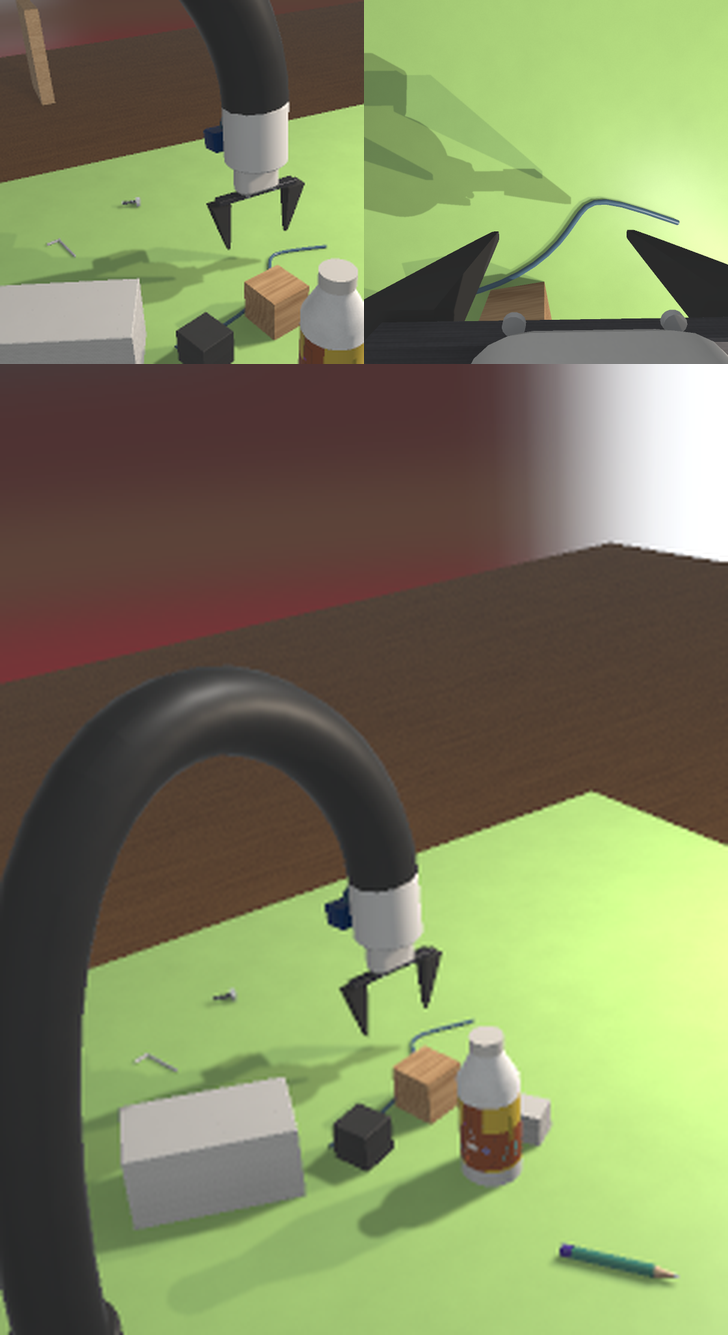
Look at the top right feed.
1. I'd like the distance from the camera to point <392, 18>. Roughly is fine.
About 12 cm.
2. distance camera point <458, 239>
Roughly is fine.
I'd estimate 15 cm.
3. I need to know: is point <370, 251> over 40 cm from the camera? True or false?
False
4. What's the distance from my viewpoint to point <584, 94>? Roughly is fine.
Point <584, 94> sits about 13 cm away.
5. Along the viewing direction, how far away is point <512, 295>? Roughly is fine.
Looks like 15 cm.
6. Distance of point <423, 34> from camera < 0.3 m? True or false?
True
